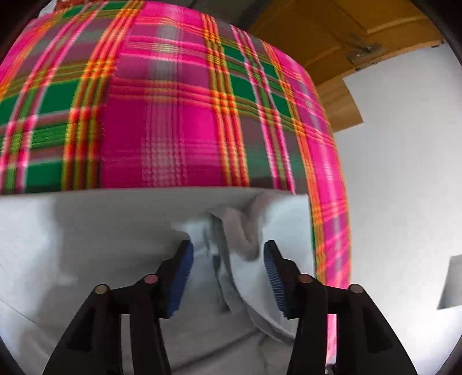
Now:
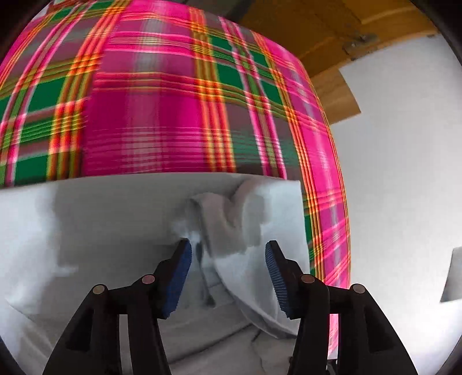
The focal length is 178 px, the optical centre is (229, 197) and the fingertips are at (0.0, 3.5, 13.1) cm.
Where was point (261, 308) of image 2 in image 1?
[268, 314]
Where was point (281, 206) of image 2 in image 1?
[291, 219]
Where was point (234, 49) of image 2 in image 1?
[246, 60]
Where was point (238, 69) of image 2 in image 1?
[250, 81]
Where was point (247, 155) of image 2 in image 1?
[260, 168]
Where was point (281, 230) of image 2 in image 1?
[290, 242]
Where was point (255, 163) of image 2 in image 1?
[266, 177]
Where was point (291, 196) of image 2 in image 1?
[299, 210]
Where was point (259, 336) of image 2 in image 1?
[265, 340]
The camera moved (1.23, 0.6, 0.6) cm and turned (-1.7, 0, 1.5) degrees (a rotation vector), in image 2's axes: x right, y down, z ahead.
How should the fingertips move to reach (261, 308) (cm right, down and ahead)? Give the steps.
Same point in image 1: (268, 314)
Lens distortion: too large to triangulate
Depth by eye ~ 13.9 cm
Right of the camera ~ 2.9 cm
Down from the camera ~ 10.2 cm
Offset = (right, down, depth) - fingertips = (2.9, 10.2, 13.9) - (0.0, 3.5, 13.1) = (2.9, 6.7, 0.8) cm
If I closed now, would that point be between the fingertips? no
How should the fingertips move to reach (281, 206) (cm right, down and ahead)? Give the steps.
Same point in image 1: (291, 219)
Lens distortion: too large to triangulate
Depth by eye ~ 15.4 cm
Right of the camera ~ 4.7 cm
Down from the camera ~ 0.8 cm
Offset = (right, down, depth) - fingertips = (4.7, 0.8, 15.4) - (0.0, 3.5, 13.1) = (4.7, -2.7, 2.3) cm
If I closed now, would that point be between the fingertips? no
